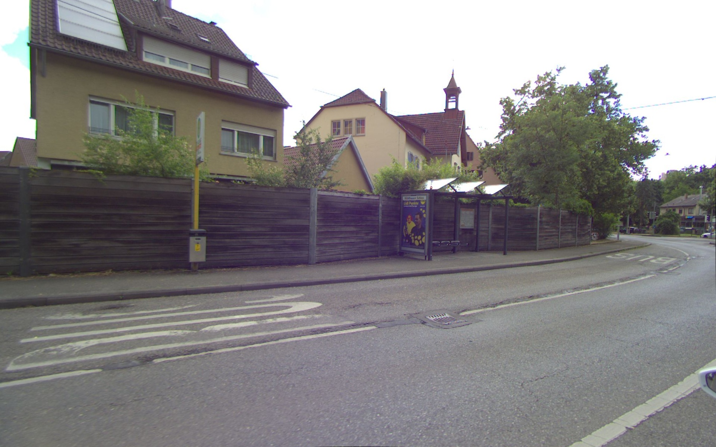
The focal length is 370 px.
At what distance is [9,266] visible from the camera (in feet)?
23.2

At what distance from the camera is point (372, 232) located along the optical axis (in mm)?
12474

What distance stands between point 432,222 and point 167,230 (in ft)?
32.5

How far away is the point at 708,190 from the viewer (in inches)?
2031

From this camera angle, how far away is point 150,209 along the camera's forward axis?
8240mm

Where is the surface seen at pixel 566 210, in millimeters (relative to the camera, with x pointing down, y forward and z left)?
(-884, 21176, -11860)

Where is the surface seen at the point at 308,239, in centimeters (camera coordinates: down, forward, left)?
(37, 1029, 146)

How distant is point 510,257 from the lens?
12862 millimetres

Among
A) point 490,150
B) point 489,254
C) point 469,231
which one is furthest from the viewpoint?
point 490,150

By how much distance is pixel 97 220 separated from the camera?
775cm

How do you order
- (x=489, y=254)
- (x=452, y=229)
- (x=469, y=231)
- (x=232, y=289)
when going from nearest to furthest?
(x=232, y=289) → (x=489, y=254) → (x=452, y=229) → (x=469, y=231)

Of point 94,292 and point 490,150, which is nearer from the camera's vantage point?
point 94,292

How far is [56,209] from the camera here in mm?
7379

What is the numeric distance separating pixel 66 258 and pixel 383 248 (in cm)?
875

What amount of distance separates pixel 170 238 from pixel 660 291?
11.3 metres

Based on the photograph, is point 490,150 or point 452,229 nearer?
point 452,229

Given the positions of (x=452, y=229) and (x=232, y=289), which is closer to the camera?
(x=232, y=289)

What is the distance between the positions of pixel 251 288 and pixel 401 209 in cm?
707

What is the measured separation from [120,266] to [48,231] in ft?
4.61

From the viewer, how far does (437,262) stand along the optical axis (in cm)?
1109

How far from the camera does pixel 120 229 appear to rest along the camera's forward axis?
26.1ft

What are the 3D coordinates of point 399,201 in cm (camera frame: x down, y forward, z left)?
(-86, 1327, -139)

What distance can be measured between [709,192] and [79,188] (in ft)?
231
